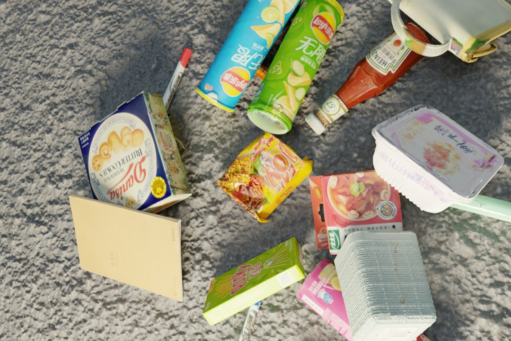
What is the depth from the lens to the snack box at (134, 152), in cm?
72.5
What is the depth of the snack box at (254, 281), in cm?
63.5
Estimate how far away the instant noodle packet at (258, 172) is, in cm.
68.1
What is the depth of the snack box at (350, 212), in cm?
61.2
